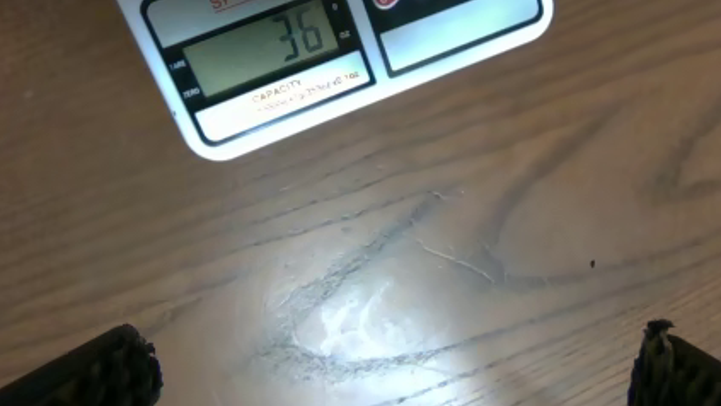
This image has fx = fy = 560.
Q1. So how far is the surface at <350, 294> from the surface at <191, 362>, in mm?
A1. 70 millimeters

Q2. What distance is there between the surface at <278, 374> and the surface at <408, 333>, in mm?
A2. 58 millimeters

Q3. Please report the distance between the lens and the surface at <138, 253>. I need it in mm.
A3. 225 millimeters

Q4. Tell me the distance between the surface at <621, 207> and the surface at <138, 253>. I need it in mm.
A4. 210 millimeters

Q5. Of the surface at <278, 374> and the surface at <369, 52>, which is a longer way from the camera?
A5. the surface at <278, 374>

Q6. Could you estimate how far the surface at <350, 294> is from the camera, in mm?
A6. 240 millimeters

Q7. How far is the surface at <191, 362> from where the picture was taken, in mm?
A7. 237 millimeters

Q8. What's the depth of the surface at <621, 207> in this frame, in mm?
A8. 250 millimeters

